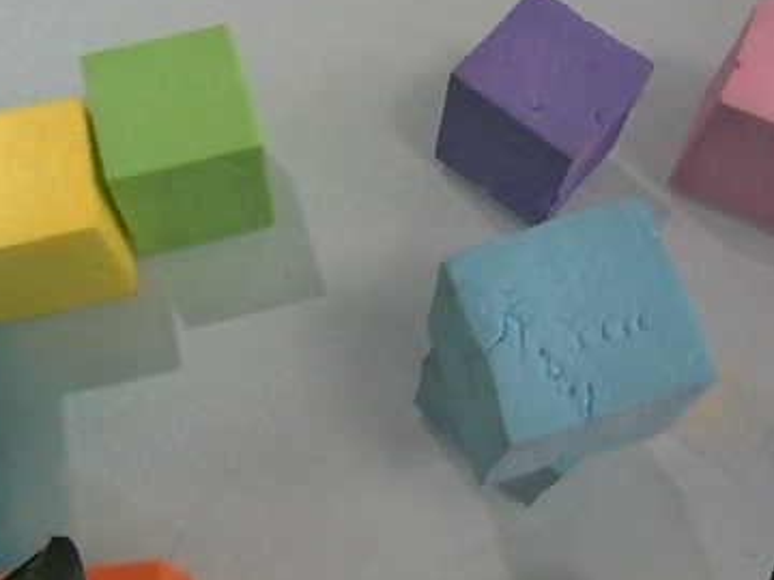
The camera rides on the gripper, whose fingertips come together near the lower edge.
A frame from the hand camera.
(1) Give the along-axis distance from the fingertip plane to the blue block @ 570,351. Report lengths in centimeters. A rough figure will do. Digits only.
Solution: 13
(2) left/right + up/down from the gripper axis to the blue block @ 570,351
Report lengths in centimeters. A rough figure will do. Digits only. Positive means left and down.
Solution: [-5, 4]
